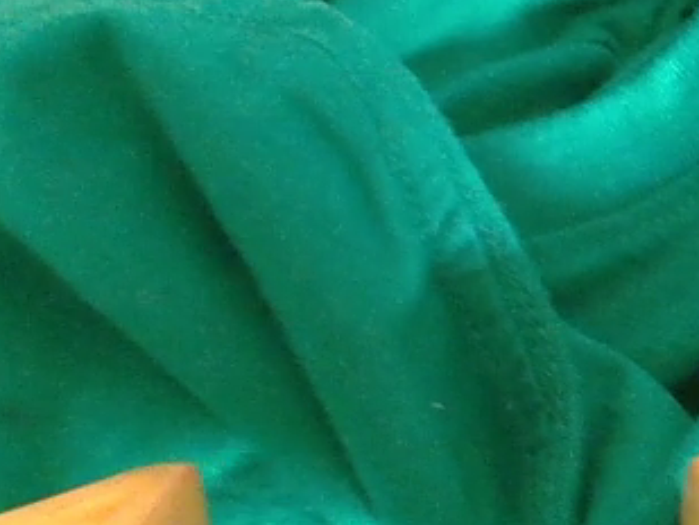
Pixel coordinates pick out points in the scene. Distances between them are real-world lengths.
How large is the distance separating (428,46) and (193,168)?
59 millimetres

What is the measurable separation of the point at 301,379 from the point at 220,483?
1.7 cm

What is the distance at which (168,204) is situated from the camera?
0.109m

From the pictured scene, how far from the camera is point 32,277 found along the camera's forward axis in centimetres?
11.3

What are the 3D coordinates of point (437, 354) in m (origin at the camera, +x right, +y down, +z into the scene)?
(0.011, 0.011, 0.107)

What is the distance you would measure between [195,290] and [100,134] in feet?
0.072

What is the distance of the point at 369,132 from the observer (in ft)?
0.342

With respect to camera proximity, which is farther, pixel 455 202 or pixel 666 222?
pixel 666 222

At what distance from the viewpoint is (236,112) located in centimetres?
10.4

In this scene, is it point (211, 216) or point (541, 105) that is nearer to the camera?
point (211, 216)

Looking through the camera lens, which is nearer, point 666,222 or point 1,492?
point 1,492

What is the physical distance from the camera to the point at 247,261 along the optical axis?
0.349 ft

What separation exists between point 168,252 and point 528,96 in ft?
0.225

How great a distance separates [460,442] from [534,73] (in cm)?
6.9

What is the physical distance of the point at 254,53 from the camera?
0.340ft

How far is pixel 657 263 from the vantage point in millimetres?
131

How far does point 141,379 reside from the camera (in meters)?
0.113

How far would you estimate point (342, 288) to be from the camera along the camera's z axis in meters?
0.105

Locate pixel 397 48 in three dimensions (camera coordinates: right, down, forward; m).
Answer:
(0.008, -0.036, 0.145)

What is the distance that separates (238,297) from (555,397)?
40 mm

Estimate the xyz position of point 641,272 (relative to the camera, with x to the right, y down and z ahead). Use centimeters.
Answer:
(4.4, 0.2, 13.2)
